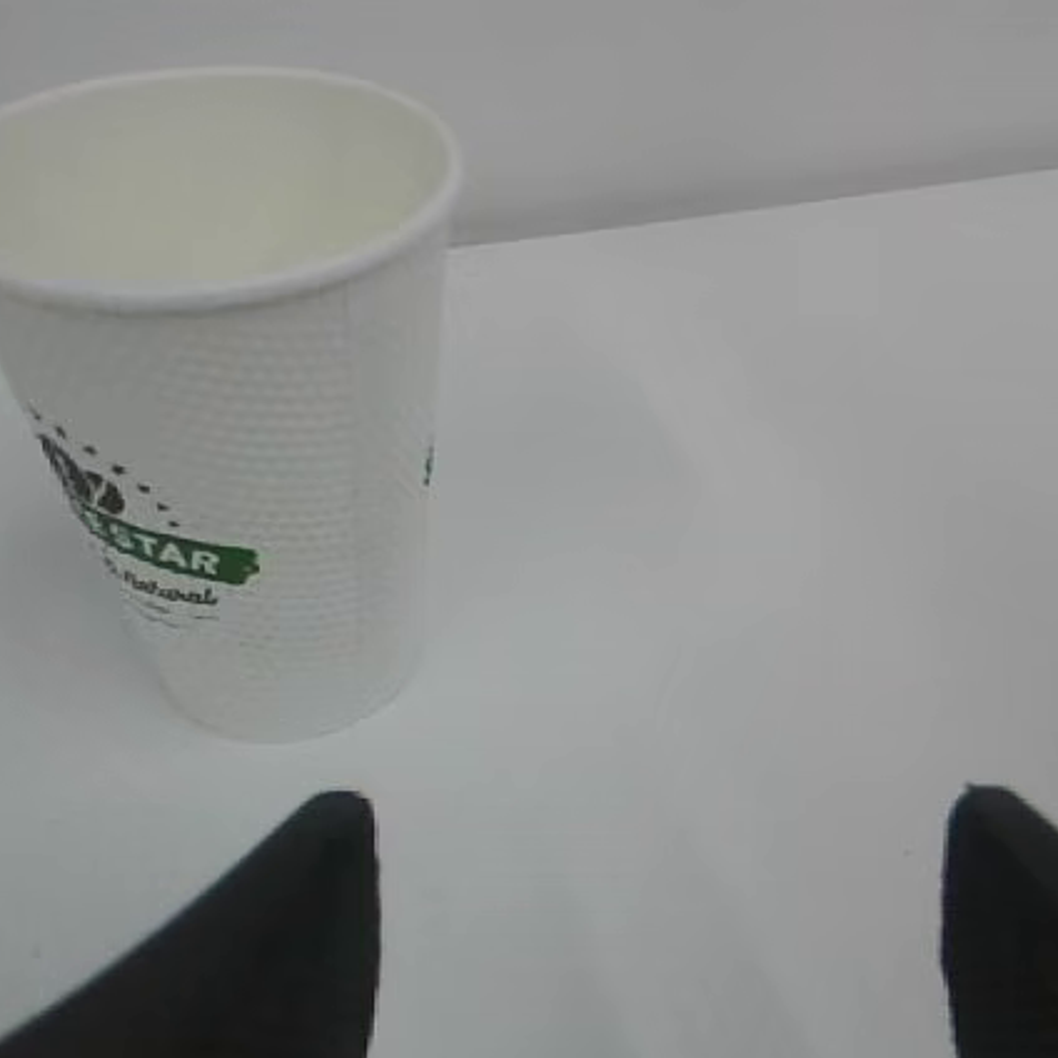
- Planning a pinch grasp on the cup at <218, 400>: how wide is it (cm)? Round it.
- 8 centimeters wide.
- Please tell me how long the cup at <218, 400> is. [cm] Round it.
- close to 12 centimeters
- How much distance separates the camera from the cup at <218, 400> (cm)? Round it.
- 19 centimeters from the camera.
